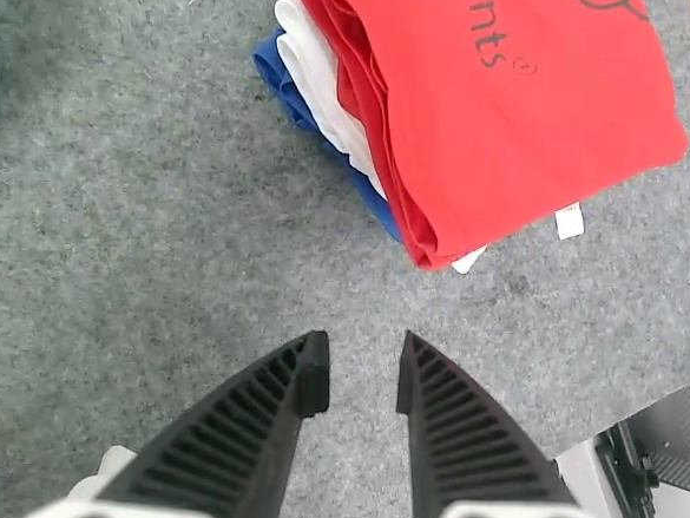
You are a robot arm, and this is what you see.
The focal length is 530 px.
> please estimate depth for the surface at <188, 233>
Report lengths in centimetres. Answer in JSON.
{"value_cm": 24.5}
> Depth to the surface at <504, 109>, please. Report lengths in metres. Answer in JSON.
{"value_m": 0.237}
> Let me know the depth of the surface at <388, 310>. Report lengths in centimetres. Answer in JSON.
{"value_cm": 27.4}
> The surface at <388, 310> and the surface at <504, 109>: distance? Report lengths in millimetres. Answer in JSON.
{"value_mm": 112}
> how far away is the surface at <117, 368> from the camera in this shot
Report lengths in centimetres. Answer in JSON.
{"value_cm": 23.1}
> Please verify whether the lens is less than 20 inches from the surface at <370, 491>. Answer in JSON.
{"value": true}
